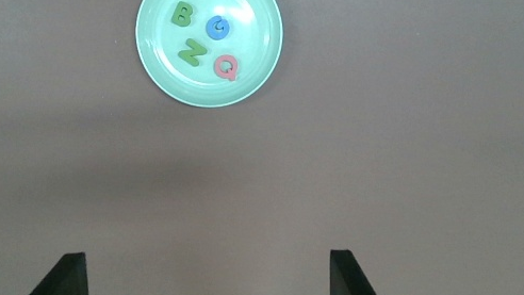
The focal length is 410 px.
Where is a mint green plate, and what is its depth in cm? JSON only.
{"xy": [208, 21], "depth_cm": 57.1}
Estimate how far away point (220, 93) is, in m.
0.578
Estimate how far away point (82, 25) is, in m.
0.575
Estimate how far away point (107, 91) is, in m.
0.590
